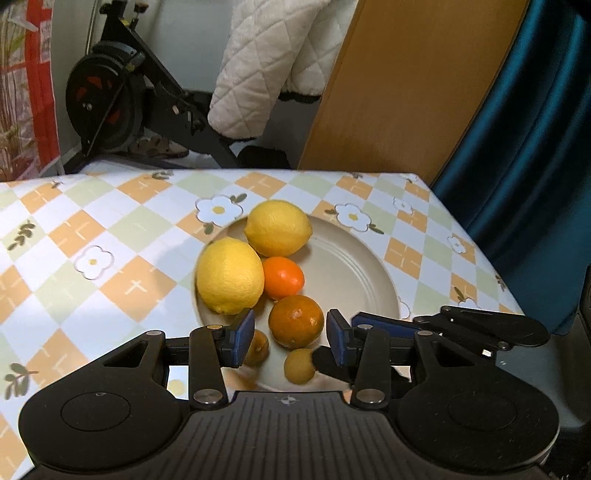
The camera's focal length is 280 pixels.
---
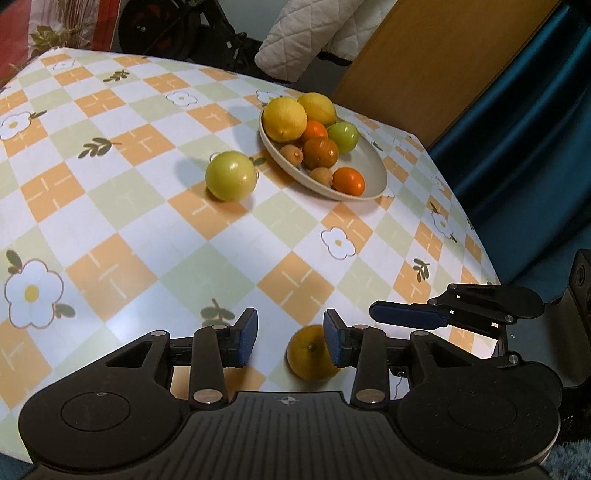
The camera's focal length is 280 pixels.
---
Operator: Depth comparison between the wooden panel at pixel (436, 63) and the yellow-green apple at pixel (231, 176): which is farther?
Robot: The wooden panel.
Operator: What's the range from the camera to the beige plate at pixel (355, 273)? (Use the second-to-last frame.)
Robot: 29.9 cm.
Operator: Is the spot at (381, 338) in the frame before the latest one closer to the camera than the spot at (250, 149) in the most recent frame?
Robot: Yes.
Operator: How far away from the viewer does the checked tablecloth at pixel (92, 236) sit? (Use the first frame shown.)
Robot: 24.3 cm.
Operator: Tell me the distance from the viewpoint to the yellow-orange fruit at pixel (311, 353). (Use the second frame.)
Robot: 18.3 cm.
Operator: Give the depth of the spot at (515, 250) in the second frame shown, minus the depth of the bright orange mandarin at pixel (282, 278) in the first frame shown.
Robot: 21.1 cm.
